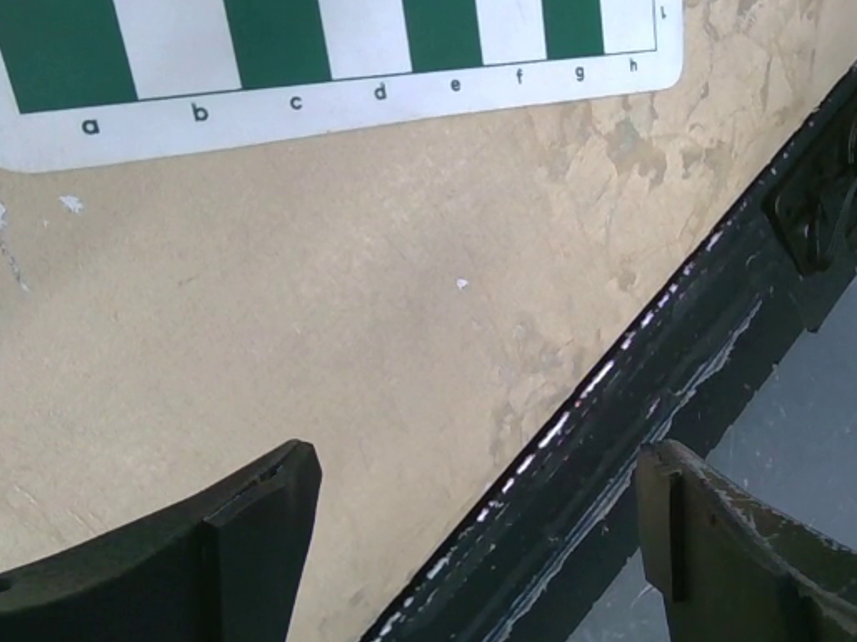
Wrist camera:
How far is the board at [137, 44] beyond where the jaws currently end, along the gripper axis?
approximately 16.8 cm

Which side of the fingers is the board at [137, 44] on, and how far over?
left: 13.1 cm

